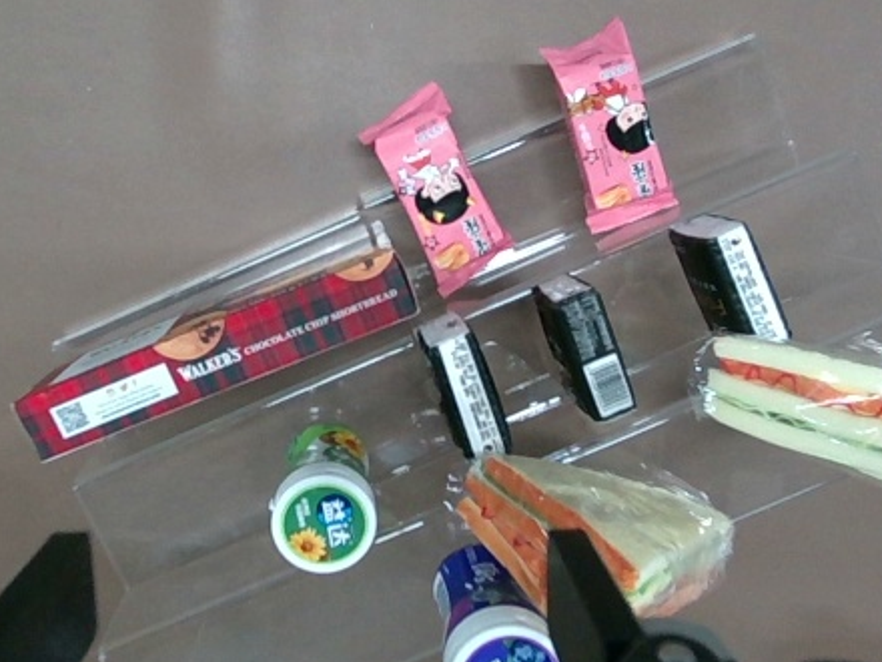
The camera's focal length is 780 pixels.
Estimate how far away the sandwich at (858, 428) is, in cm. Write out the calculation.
True size ~ 5.1 cm
Opposite edges: (847, 466), (877, 364)
Size in pixels = sqrt((877 - 847)**2 + (466 - 364)**2) = 106 px
Distance from the camera = focal length * true size / size in pixels = 780 * 5.1 / 106 = 37.5 cm
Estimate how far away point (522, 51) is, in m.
0.54
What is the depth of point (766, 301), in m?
0.42
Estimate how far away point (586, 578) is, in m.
0.12
